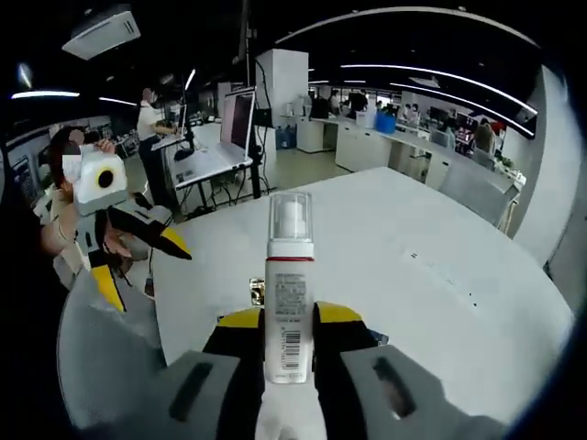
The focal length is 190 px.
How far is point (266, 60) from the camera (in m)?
3.191
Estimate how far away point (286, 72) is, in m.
3.384
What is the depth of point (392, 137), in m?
2.056
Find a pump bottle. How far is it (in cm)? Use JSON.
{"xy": [290, 293], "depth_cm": 10.1}
